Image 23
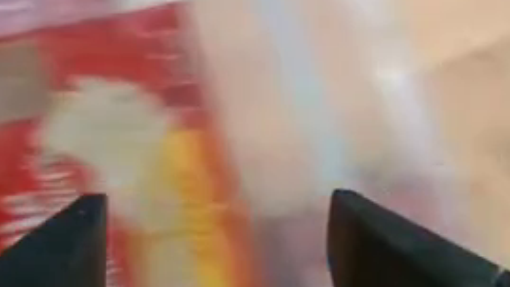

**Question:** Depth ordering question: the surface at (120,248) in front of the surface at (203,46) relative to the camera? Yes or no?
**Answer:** Yes

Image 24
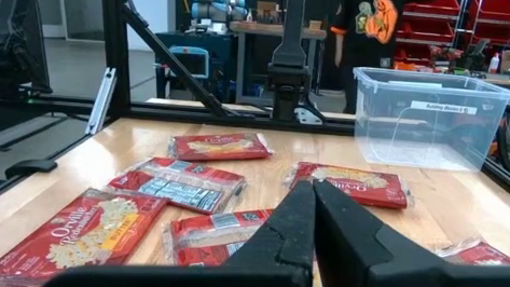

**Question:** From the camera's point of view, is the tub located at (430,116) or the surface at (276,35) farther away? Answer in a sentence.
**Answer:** Between the surface at (276,35) and the tub located at (430,116), the greater distance from the camera belongs to the surface at (276,35).

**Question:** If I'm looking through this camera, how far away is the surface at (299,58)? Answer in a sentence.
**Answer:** In camera coordinates, the surface at (299,58) has a depth of 702 mm.

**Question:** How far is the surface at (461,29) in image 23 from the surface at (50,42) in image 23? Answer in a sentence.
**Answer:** From the surface at (461,29) in image 23 to the surface at (50,42) in image 23 it is 241 mm.

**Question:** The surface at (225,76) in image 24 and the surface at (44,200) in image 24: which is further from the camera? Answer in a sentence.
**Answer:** From the camera's viewpoint, the farther of the surface at (225,76) in image 24 and the surface at (44,200) in image 24 is the surface at (225,76) in image 24.

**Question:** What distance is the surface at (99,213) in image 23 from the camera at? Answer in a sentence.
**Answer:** In camera coordinates, the surface at (99,213) in image 23 has a depth of 94 mm.

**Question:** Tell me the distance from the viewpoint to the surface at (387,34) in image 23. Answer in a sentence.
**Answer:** As far as I can tell, the surface at (387,34) in image 23 is 344 mm from the camera.

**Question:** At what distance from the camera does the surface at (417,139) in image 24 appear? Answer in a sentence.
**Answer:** The depth of the surface at (417,139) in image 24 is 579 mm.

